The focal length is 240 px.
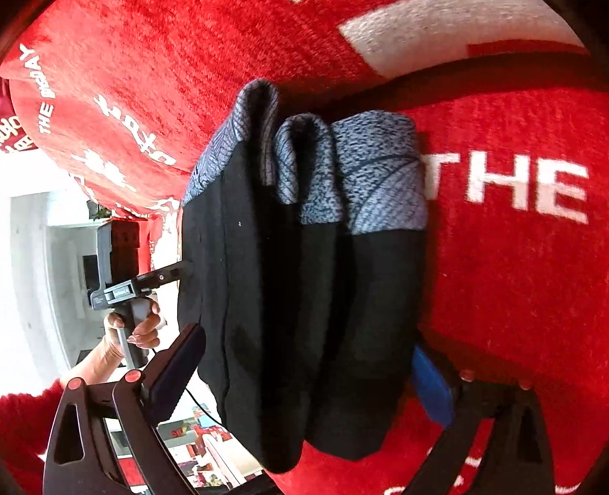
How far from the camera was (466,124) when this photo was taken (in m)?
0.08

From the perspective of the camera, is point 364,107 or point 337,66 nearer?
point 337,66

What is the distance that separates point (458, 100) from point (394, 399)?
0.505 feet

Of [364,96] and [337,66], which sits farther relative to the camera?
[364,96]

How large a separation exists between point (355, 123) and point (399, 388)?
12.0 cm

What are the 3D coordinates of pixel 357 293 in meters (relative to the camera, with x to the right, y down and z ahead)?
(0.022, 0.019, 0.093)

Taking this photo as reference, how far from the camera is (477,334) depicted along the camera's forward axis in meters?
0.08

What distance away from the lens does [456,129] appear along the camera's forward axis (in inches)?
3.47

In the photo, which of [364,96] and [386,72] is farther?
[364,96]

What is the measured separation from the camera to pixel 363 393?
9.4 cm

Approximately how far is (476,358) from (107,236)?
37.1 centimetres

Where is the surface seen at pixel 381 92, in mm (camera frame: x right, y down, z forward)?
(47, -93, 114)

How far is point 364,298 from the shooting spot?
9.1 centimetres

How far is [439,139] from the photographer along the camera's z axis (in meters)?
0.10

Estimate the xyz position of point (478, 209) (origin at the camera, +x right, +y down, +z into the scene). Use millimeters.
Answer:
(78, -17, 84)

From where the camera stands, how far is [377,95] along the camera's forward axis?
0.383 feet

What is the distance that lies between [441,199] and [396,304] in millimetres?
55

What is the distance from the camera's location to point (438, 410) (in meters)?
0.06

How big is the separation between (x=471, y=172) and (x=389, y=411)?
122 mm

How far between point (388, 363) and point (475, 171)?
0.10 metres

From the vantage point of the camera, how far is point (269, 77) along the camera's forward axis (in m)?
0.10
